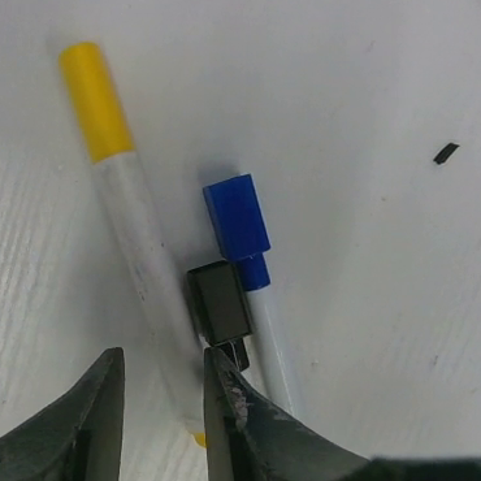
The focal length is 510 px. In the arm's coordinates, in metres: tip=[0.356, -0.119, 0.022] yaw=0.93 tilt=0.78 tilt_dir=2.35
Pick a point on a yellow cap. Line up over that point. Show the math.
Yellow cap: pixel (103, 122)
Going straight down, the gripper lands at: (159, 353)
Offset right in the picture ≈ -0.015 m
Offset up in the picture ≈ 0.067 m
Picture right, in the arm's axes = (cos(yaw), sin(yaw)) = (cos(0.93), sin(0.93)) = (0.598, 0.802)
Picture up, in the arm's axes = (-sin(yaw), cos(yaw)) = (-0.802, 0.598)
Move = offset right × picture right + offset up × picture up = -0.015 × (0.598, 0.802) + 0.067 × (-0.802, 0.598) = (-0.063, 0.028) m
Goal = tip + move = (0.356, -0.119) + (-0.063, 0.028) = (0.293, -0.091) m
Length of the move = √((-0.063)² + 0.028²) = 0.069 m
Lined up already (within 0.02 m)? 0.069 ≥ 0.02, so no
